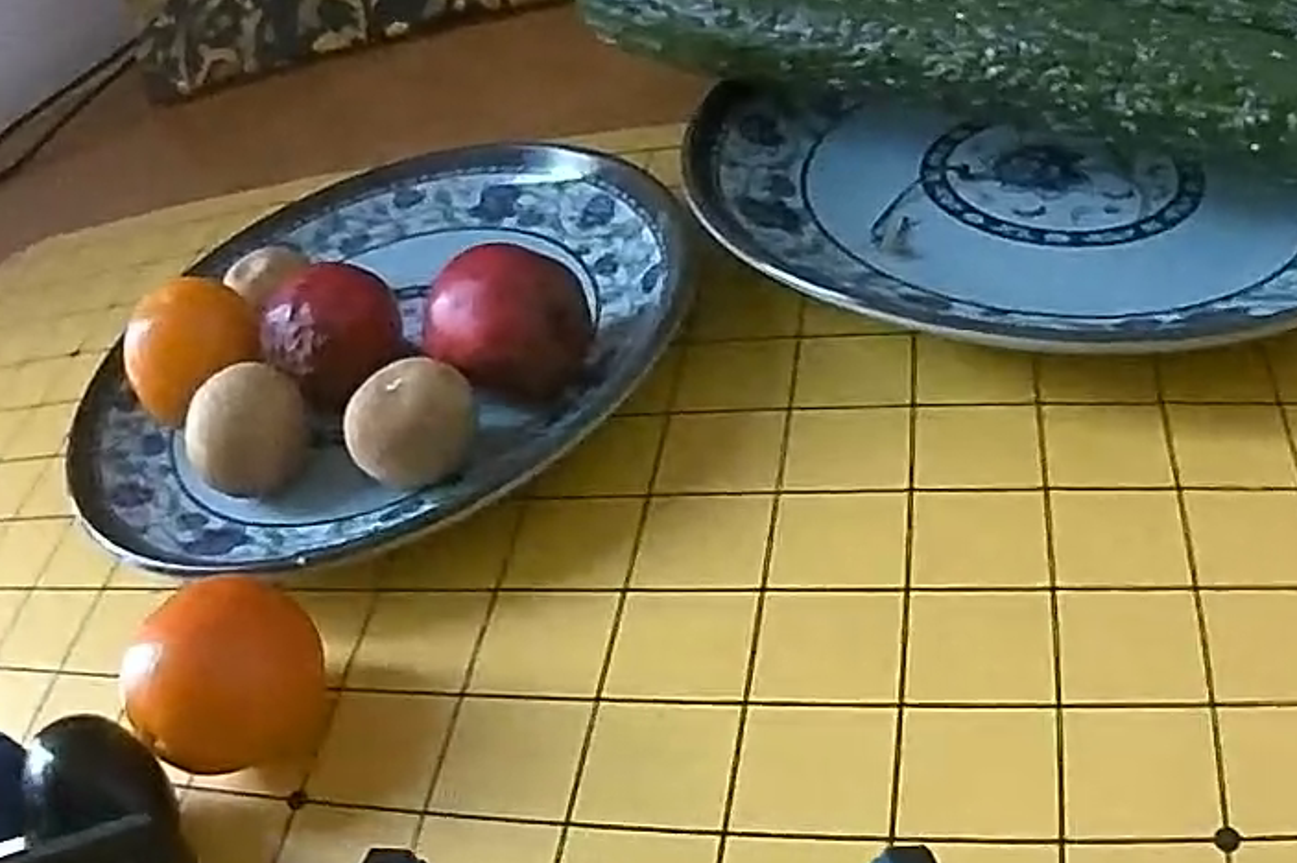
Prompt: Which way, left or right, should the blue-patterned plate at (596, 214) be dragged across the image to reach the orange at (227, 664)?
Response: left

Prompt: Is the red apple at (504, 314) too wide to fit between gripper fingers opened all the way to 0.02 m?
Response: yep

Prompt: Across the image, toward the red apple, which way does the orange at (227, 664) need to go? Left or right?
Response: right

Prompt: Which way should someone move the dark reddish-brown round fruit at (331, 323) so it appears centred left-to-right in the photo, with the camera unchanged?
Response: right

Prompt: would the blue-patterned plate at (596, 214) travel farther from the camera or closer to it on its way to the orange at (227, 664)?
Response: closer

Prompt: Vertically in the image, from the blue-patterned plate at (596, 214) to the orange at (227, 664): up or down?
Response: down

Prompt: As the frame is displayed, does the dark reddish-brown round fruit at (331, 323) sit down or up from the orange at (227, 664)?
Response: up

